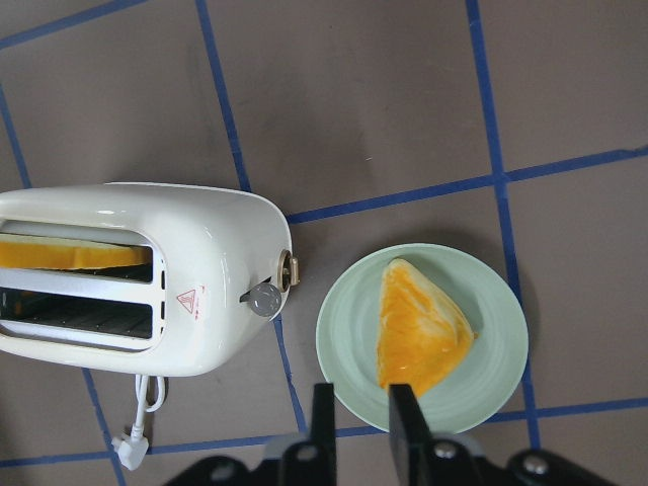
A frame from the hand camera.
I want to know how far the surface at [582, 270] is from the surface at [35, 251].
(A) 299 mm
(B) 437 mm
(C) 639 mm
(B)
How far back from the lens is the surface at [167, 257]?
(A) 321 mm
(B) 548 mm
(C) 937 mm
(A)
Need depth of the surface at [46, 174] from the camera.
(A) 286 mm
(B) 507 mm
(B)
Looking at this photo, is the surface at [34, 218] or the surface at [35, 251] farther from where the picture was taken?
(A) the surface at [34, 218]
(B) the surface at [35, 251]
(A)
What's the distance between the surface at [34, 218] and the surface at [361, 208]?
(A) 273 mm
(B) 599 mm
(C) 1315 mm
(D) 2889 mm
(A)
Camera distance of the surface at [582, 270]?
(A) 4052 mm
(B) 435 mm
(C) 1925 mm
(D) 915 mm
(B)
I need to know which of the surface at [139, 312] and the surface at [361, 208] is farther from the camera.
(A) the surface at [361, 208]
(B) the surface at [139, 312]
(A)
